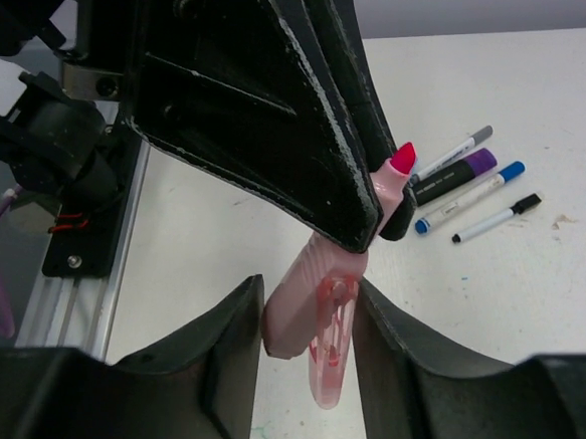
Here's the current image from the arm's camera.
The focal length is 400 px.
the point at (478, 177) depth estimate: 43.3 cm
distance between the point at (461, 184) and the point at (304, 314): 36.8 cm
deeper of the point at (344, 137) and the point at (304, 314): the point at (304, 314)
the point at (325, 98)-to-point at (461, 184) depth gap: 33.5 cm
the point at (325, 98) to the point at (435, 93) dist: 45.8 cm
